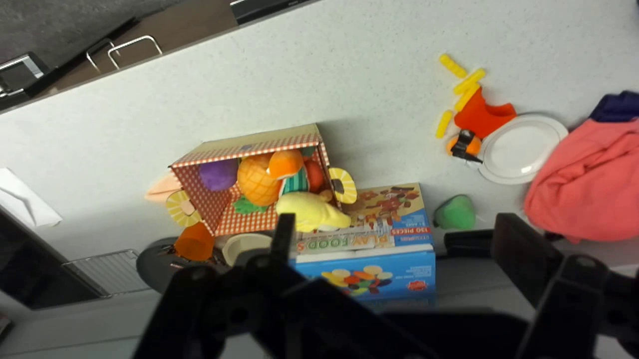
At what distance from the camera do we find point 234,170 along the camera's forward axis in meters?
0.652

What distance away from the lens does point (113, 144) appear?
705 mm

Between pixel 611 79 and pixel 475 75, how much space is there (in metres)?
0.213

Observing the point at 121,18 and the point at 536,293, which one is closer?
the point at 536,293

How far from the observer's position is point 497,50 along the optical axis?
55.2cm

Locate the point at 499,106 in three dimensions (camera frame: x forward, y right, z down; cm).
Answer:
(61.2, 29.8, -12.3)

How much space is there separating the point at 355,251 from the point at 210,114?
350mm

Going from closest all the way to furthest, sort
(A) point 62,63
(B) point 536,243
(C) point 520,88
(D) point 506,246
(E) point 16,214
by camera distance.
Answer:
(B) point 536,243 < (D) point 506,246 < (C) point 520,88 < (E) point 16,214 < (A) point 62,63

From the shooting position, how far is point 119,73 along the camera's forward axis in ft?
2.022

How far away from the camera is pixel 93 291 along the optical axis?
41.30 inches

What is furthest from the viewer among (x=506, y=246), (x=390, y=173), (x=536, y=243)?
(x=390, y=173)

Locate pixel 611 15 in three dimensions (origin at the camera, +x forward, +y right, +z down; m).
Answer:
(0.512, 0.406, -0.230)

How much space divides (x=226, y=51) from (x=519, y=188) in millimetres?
600

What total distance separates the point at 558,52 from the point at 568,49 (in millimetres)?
13

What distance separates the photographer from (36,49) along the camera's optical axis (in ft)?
4.873

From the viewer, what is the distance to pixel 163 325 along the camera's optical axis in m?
0.089

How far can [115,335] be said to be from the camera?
1005mm

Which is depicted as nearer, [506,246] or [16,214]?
[506,246]

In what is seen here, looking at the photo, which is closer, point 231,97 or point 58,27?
point 231,97

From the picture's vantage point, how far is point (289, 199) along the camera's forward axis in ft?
1.943

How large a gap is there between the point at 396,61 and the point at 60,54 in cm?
153.2

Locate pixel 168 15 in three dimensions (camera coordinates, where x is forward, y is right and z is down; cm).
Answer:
(112.8, -46.7, -50.7)

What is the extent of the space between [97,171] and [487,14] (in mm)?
762
